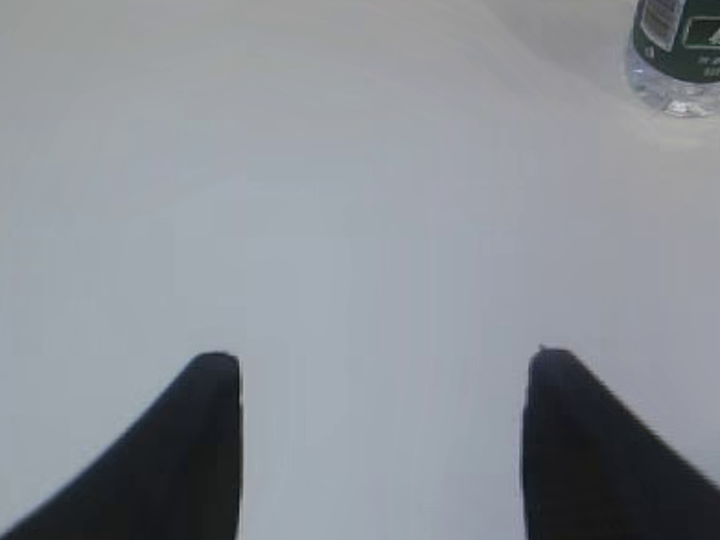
The picture puts the spot at (696, 303) at a depth of 37.7 cm.
Relative to the camera, the spot at (691, 349) sits at a depth of 36.7 cm.
As far as I can tell, the spot at (468, 264) is 39.3 cm from the camera.
The spot at (35, 89) and the spot at (468, 264) are 24.4 cm apart.
The distance between the lens and the spot at (343, 212) is 41.2 cm.
Between the spot at (673, 233) and the spot at (35, 89), the one lying at greater depth is the spot at (35, 89).
